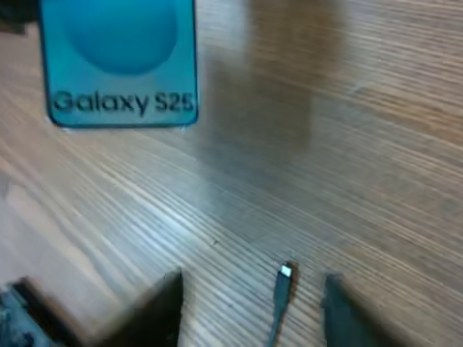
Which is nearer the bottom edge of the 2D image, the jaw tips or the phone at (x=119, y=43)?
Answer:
The jaw tips.
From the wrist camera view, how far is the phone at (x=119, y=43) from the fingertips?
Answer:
~12.6 cm.
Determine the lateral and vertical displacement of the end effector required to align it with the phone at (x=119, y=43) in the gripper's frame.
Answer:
Left: 6.4 cm / up: 6.6 cm.
